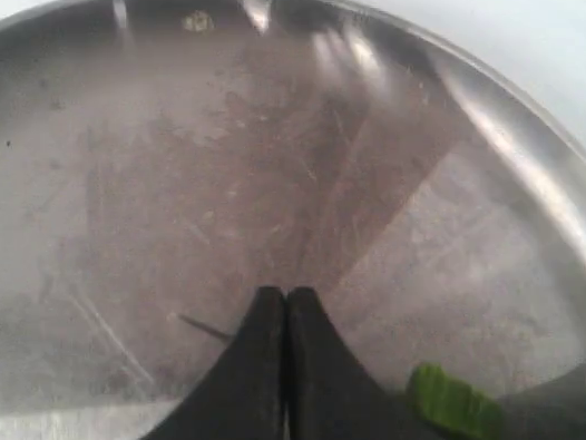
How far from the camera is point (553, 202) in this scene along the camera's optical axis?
18.6 centimetres

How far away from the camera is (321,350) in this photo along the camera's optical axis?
0.295 feet

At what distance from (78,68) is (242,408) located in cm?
13.9

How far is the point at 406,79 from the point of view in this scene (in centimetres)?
19.2

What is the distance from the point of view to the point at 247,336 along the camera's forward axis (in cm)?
9.4

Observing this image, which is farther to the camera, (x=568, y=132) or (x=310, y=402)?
(x=568, y=132)

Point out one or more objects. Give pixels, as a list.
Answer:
- vegetable (456, 408)
- steel plate (204, 128)

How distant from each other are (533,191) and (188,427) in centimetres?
15.5

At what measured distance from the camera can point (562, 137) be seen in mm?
190

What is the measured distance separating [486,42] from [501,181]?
56 mm

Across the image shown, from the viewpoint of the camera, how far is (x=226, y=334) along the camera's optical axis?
0.161 meters

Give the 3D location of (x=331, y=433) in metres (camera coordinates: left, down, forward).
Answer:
(-0.005, 0.025, 0.068)

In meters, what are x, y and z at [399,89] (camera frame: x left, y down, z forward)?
(-0.038, -0.046, 0.192)

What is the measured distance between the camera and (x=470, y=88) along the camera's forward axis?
19.3 cm

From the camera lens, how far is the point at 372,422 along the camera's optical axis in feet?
0.234

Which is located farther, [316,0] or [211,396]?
[316,0]

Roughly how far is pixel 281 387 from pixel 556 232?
0.134 metres

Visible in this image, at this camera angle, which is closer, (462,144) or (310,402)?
(310,402)
